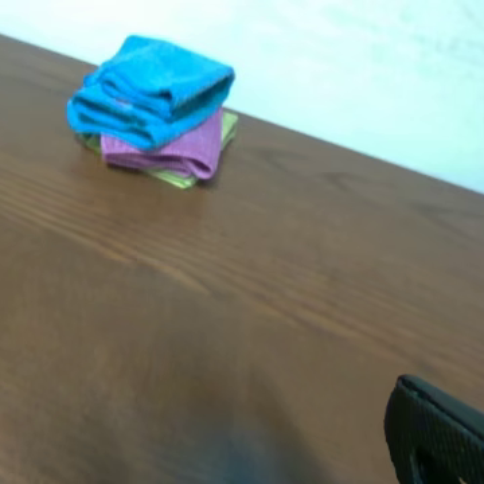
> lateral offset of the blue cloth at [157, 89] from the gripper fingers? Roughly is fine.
2 centimeters to the left.
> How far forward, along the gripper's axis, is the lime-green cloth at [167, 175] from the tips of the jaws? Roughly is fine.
34 centimeters.
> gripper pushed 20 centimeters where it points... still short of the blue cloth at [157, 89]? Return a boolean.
True
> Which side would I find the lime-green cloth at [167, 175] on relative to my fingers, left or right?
Left.
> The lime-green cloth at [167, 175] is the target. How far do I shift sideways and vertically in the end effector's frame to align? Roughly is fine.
2 centimeters to the left, 5 centimeters down.
